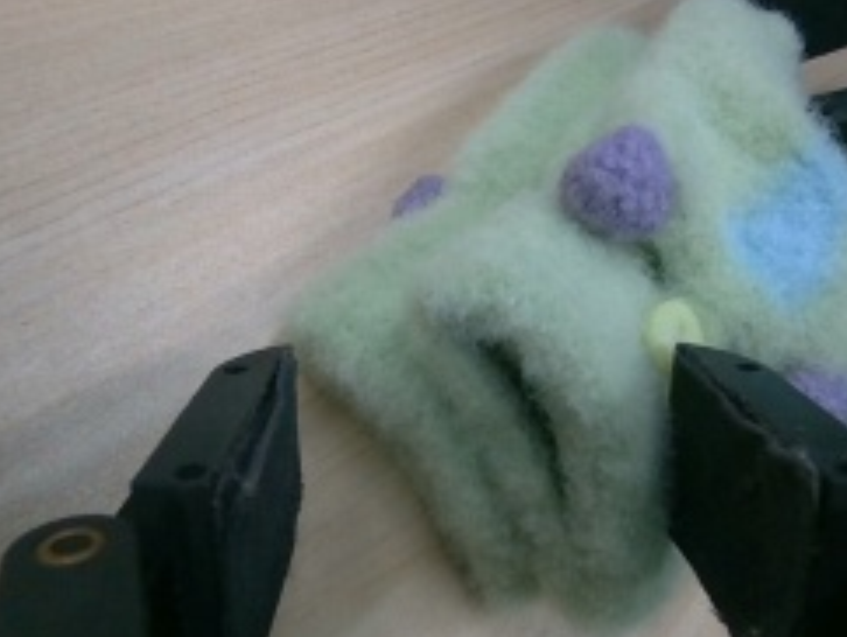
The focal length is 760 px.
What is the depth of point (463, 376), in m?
0.110
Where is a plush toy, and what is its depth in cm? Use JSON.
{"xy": [652, 215], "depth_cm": 10.7}
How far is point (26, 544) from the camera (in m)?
0.063
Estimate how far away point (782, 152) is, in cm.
11.8
